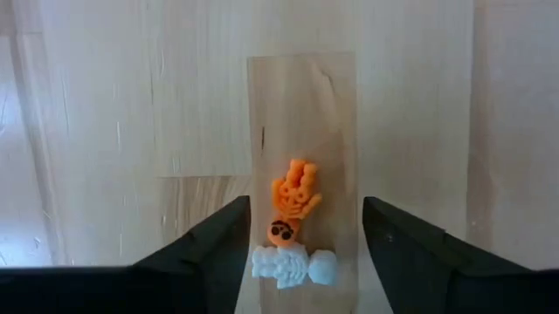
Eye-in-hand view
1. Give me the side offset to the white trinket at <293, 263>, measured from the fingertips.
For the white trinket at <293, 263>: 0.6 centimetres left.
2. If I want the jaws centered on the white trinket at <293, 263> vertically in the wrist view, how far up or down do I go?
Go 2.3 centimetres down.
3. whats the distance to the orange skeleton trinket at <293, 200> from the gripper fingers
approx 0.7 centimetres
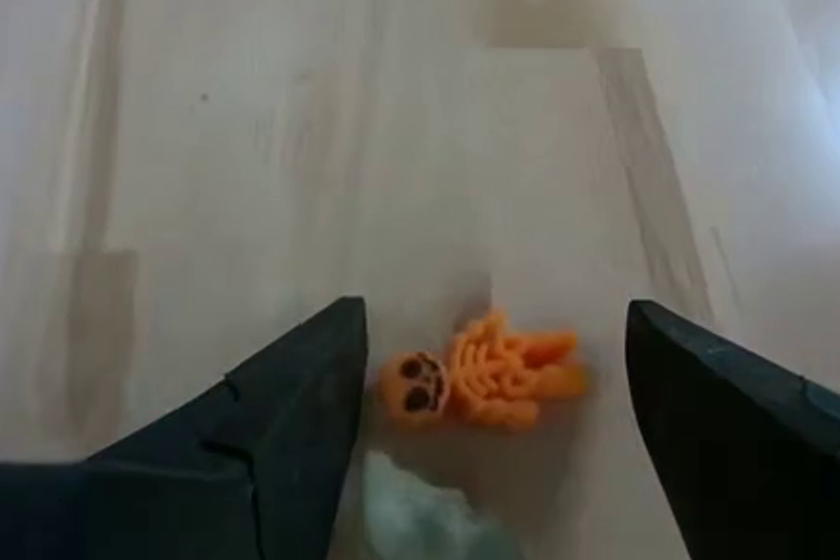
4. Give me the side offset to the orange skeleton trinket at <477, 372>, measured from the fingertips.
For the orange skeleton trinket at <477, 372>: 0.6 centimetres left.
